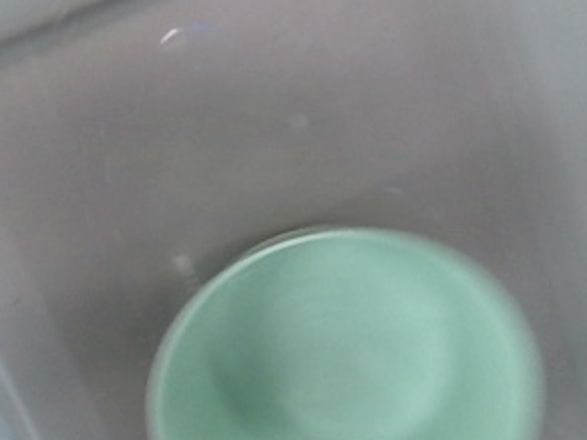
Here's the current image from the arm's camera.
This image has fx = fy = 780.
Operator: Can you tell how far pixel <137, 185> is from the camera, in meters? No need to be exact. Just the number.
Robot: 0.27
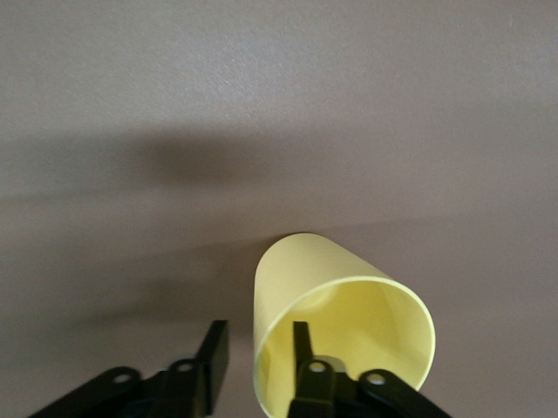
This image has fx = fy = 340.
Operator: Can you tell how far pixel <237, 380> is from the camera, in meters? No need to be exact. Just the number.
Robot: 0.22
